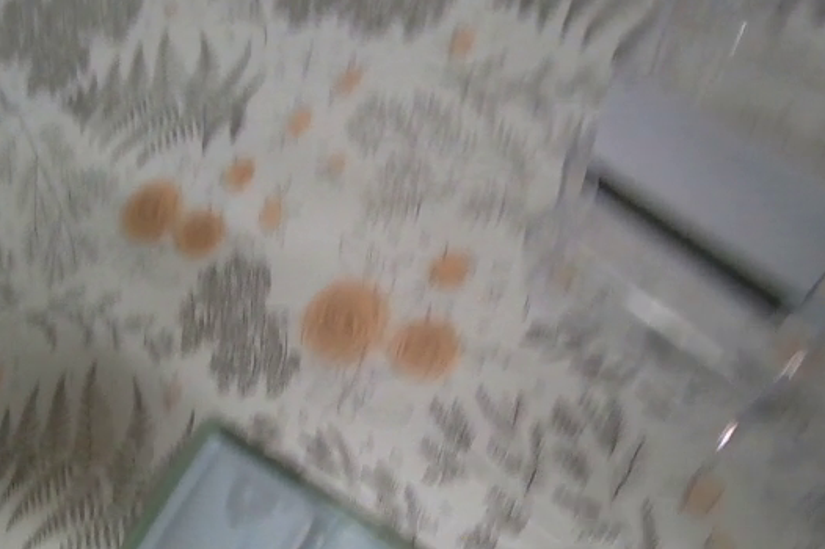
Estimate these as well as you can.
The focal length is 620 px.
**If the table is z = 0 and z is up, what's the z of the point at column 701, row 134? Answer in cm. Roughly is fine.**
It's 7 centimeters up.

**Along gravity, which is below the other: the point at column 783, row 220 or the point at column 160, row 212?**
The point at column 160, row 212 is lower.

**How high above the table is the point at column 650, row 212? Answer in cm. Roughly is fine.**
It's 4 centimeters up.

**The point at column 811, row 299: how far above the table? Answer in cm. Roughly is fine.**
It's 4 centimeters up.

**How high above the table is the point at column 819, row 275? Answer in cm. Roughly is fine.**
It's 5 centimeters up.

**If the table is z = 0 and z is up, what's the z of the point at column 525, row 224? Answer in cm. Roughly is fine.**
It's 0 centimeters up.

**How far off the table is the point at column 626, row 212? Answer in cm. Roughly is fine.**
It's 3 centimeters up.

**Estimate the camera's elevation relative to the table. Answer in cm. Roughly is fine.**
It's 24 centimeters up.

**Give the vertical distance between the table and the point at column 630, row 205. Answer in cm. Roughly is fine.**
It's 3 centimeters up.

